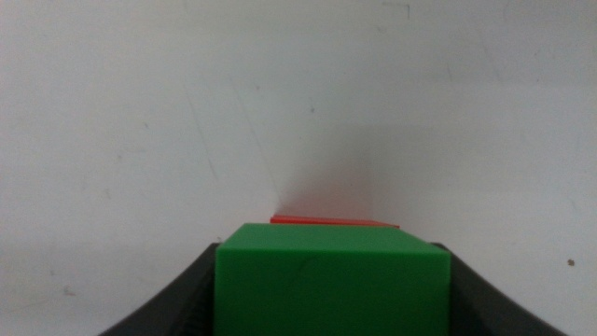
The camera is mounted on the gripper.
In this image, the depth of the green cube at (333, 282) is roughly 101mm.
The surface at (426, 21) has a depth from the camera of 218mm.
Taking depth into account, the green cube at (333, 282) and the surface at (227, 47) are 148mm apart.
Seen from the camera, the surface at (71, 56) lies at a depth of 208mm.
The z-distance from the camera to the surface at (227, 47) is 212mm.
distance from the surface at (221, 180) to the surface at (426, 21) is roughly 132mm
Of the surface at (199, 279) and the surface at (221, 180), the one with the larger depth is the surface at (221, 180).
